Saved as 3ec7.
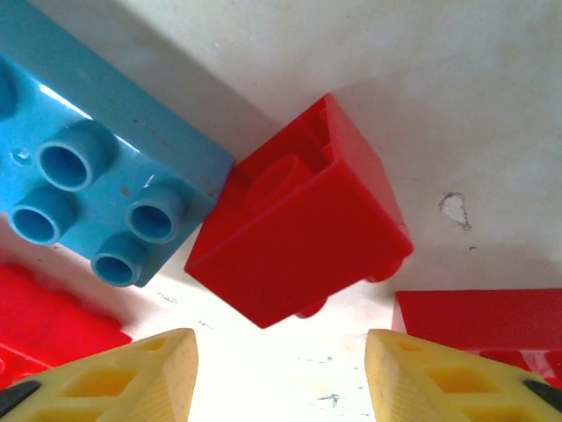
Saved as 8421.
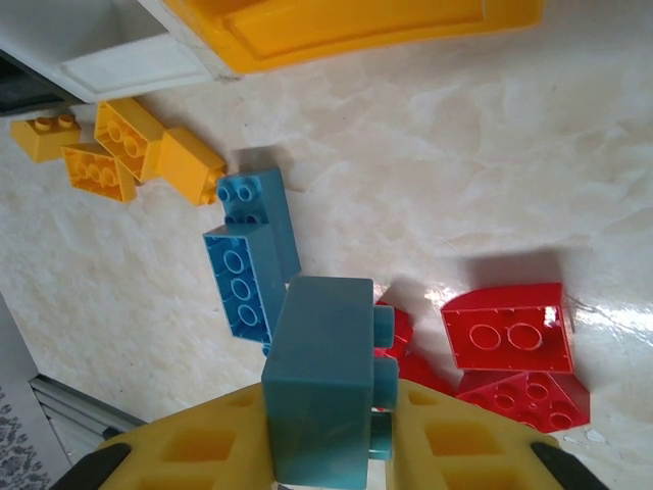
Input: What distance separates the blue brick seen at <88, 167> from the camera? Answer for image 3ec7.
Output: 2.2 inches
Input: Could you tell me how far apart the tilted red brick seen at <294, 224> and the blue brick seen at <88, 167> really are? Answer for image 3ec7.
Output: 1.4 inches
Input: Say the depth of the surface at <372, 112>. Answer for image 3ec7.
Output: 2.8 inches
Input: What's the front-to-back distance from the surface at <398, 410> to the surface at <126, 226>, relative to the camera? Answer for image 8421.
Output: 9.9 inches
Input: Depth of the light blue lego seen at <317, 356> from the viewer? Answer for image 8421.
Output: 2.8 inches
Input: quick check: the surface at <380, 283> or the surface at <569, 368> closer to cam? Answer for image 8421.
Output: the surface at <569, 368>
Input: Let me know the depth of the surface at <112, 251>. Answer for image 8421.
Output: 13.8 inches
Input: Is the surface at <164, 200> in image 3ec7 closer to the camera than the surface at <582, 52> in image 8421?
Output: yes
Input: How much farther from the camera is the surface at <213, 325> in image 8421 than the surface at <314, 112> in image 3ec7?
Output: 9.7 inches
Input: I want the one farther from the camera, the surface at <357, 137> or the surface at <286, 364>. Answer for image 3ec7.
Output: the surface at <286, 364>
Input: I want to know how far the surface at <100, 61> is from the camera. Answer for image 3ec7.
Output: 2.6 inches
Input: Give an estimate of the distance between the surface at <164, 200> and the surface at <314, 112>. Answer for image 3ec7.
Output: 1.3 inches
